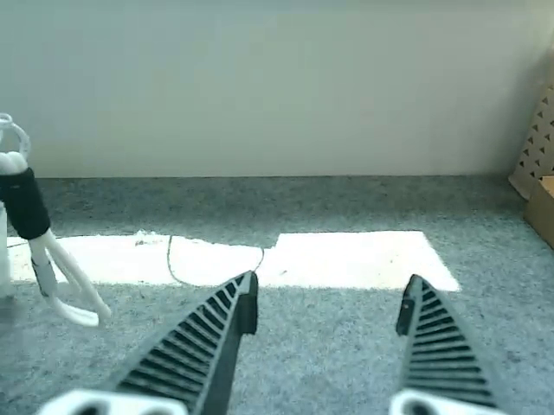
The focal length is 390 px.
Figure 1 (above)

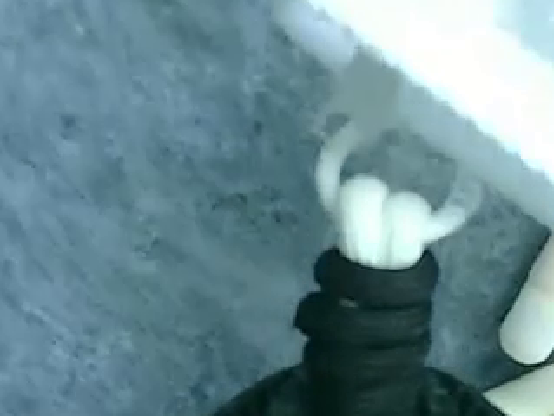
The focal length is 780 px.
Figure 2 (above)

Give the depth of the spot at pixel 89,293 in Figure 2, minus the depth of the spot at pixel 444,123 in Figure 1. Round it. -32cm.
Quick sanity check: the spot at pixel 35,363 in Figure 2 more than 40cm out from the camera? No.
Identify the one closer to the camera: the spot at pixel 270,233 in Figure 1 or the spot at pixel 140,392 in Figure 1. The spot at pixel 140,392 in Figure 1.
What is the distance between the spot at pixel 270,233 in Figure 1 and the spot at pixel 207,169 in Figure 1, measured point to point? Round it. 15cm.
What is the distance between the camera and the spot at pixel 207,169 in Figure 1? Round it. 51cm.
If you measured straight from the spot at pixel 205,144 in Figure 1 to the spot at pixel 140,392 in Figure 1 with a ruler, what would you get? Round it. 43cm.
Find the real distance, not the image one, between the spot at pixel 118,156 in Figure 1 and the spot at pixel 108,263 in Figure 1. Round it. 17cm.
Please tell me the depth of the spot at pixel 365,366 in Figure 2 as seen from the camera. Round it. 11cm.
